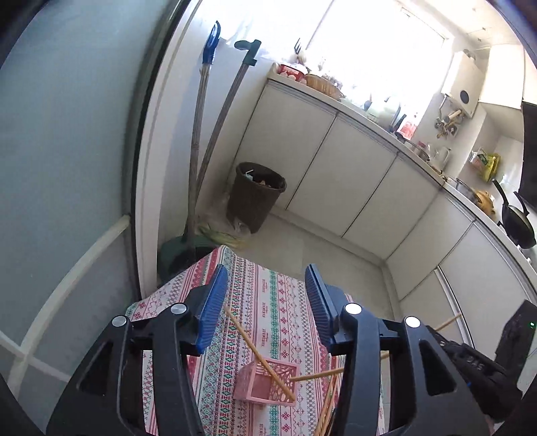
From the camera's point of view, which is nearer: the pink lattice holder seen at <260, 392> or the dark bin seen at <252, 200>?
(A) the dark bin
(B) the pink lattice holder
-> B
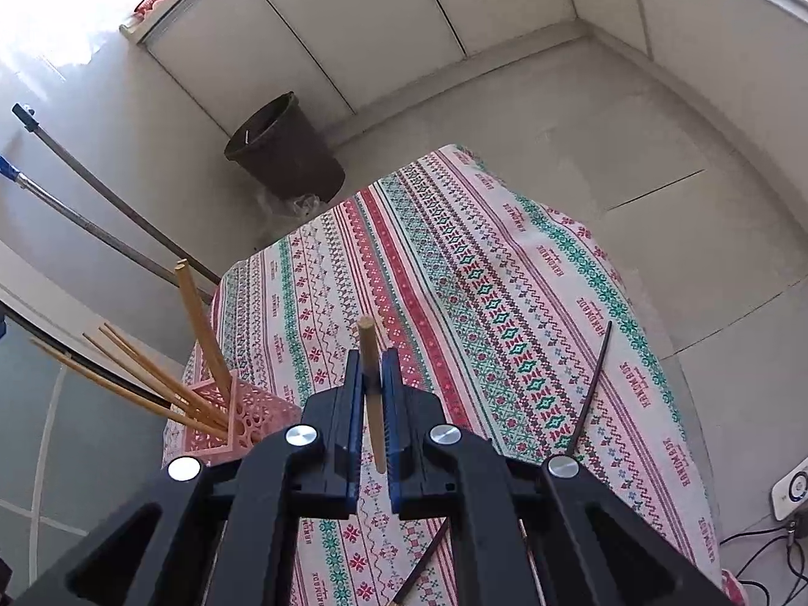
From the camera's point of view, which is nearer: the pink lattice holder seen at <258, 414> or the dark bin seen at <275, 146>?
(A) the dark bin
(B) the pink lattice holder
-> B
